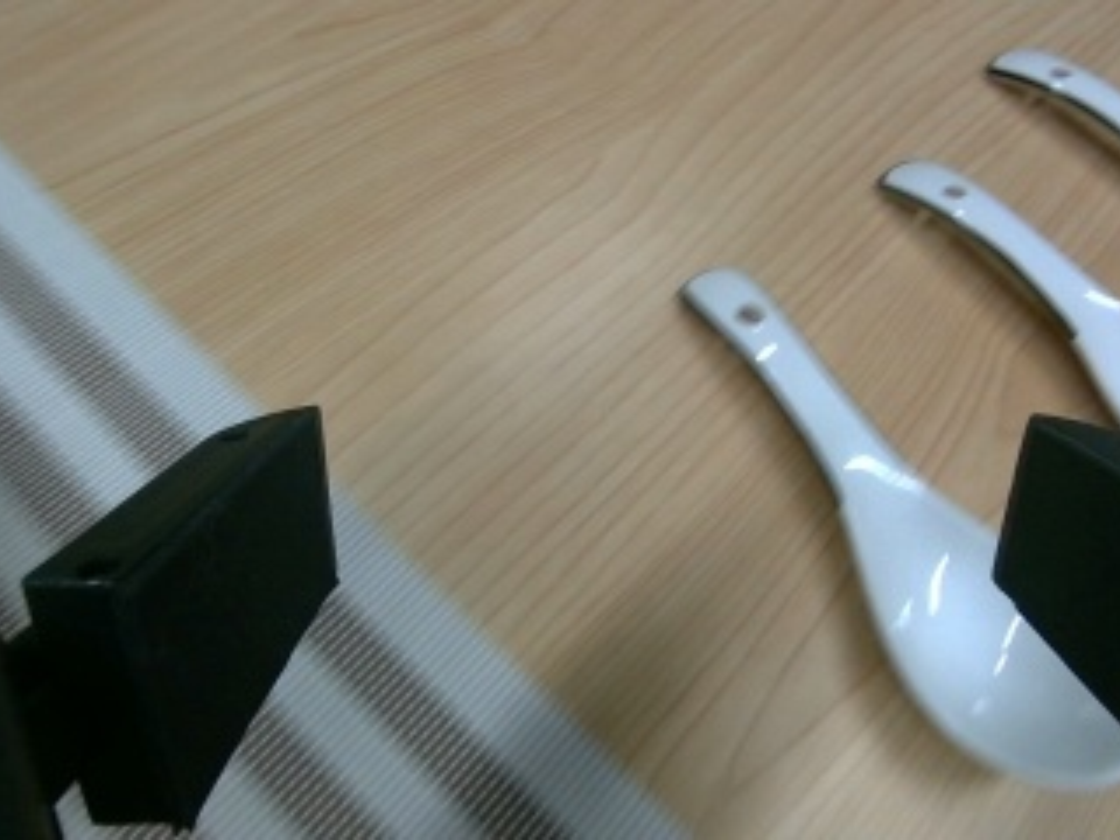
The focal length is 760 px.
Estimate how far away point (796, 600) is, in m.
0.164
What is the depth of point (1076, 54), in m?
0.253
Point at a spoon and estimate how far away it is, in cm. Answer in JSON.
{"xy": [1006, 698], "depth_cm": 14.2}
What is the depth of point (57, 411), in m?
0.169
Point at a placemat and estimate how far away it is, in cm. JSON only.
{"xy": [411, 743], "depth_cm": 14.6}
